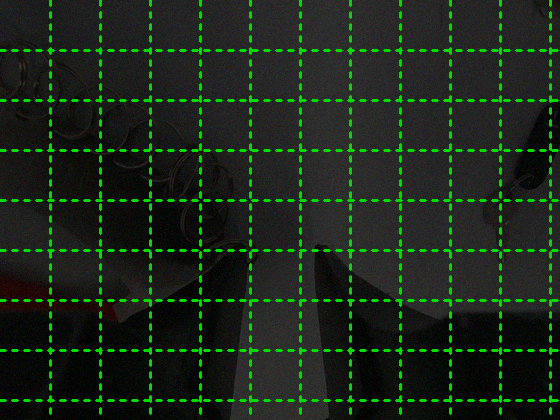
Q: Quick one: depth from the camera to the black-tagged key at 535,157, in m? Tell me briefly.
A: Somewhere near 0.190 m.
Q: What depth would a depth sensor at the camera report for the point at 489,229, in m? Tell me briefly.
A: 0.203 m or so.
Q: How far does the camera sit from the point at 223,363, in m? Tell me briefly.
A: 0.096 m, roughly.
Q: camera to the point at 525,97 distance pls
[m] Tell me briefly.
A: 0.177 m from the camera.
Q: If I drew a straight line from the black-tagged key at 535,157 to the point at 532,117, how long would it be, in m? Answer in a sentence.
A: The distance is about 0.023 m.
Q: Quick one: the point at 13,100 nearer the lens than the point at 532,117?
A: Yes.
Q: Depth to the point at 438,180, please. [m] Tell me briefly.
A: Maybe 0.177 m.
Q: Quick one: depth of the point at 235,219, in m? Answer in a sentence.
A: I'd estimate 0.147 m.
